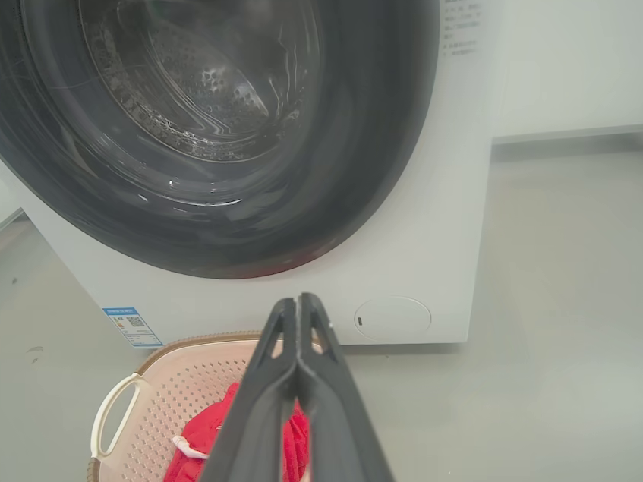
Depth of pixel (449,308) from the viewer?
About 21.1 in.
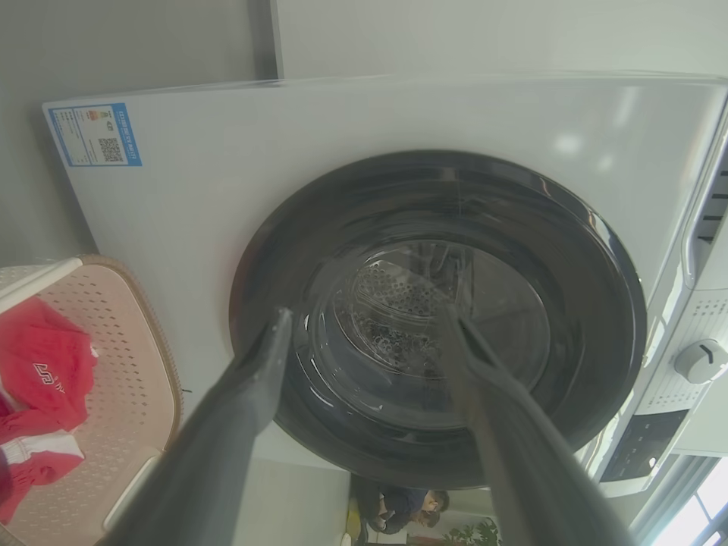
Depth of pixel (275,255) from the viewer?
About 16.5 in.
